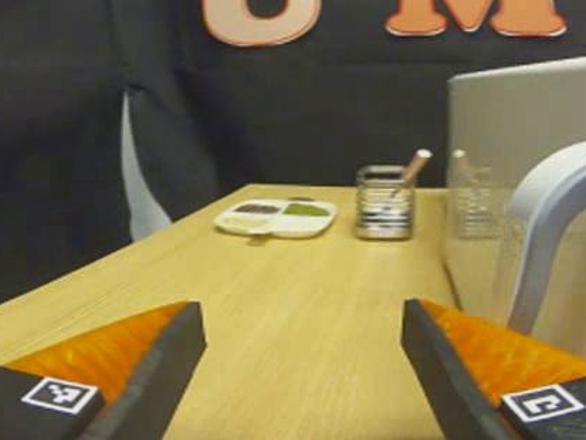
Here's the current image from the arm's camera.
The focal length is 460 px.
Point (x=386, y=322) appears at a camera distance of 38.7 cm.
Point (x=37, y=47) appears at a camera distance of 83.8 cm.
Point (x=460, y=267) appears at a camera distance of 41.7 cm.
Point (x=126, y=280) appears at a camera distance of 47.8 cm.
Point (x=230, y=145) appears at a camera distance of 106.1 cm.
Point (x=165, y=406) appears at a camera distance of 11.6 cm.
